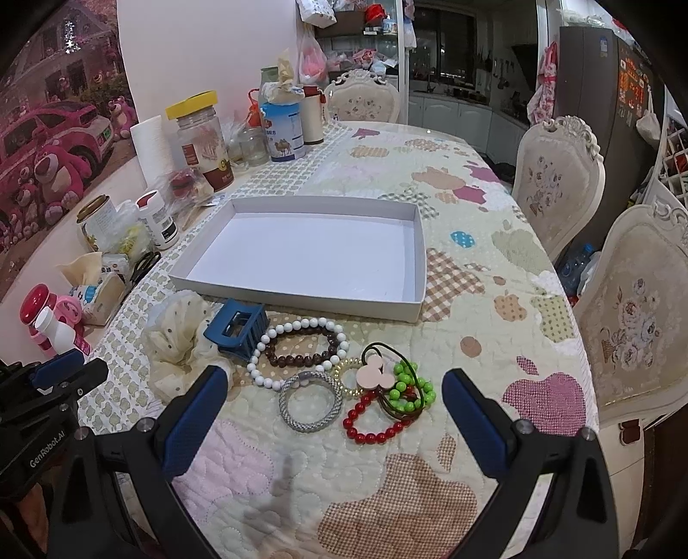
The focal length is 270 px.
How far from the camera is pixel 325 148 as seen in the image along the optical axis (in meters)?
0.687

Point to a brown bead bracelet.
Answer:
(297, 359)

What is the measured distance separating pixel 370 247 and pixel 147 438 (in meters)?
0.346

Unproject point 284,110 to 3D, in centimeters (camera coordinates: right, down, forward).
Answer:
(-11.9, -45.7, 53.2)

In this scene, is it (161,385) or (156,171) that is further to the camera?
(156,171)

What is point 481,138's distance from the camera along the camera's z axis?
2521mm

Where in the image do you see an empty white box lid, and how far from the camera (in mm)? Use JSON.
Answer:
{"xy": [413, 312], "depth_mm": 265}

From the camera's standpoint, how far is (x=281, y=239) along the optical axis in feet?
1.294

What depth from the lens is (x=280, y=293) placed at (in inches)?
11.05

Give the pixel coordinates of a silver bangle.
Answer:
[308,402]

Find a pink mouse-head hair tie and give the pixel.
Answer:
(373, 371)

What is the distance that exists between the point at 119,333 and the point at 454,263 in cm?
50.0

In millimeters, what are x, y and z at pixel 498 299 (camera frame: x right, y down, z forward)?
(215, 7, 290)

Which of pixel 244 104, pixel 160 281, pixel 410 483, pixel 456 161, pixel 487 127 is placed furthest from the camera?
pixel 487 127

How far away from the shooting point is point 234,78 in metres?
0.651

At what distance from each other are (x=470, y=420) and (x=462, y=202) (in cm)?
47.7

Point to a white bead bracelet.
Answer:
(267, 376)

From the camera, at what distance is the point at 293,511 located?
16.2cm

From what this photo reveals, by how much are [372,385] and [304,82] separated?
5.250ft

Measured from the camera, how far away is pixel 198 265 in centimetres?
37.4

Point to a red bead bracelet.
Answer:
(376, 437)

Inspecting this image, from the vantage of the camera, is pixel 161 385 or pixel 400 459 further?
pixel 161 385

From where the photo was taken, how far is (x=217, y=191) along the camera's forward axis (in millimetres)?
564
